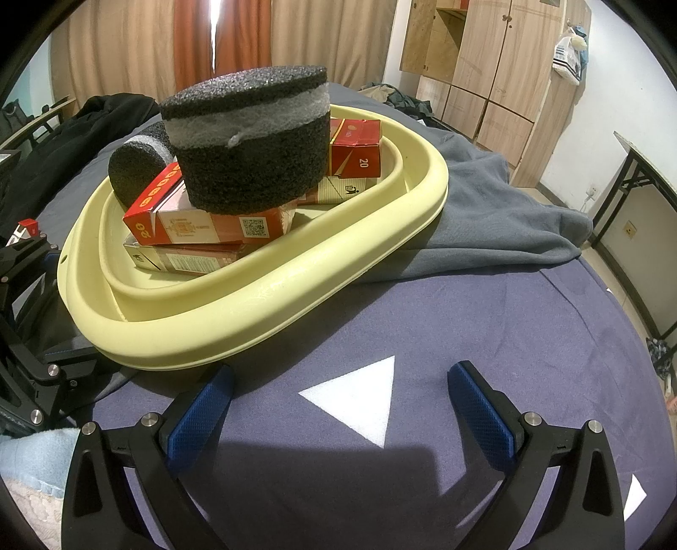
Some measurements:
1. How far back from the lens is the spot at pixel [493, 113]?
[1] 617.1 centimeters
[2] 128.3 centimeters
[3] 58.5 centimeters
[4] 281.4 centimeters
[2] 128.3 centimeters
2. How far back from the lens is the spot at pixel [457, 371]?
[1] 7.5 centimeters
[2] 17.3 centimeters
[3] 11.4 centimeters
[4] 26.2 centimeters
[3] 11.4 centimeters
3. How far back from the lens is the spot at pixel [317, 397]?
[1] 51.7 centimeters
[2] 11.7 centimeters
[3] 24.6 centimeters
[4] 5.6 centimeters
[2] 11.7 centimeters
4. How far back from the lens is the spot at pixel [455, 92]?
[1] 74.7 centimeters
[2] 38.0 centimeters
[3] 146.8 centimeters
[3] 146.8 centimeters
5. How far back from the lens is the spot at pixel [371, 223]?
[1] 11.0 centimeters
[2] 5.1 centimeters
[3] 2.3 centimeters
[1] 11.0 centimeters
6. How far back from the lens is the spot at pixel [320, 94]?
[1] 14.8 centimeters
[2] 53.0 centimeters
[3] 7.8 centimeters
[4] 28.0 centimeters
[3] 7.8 centimeters
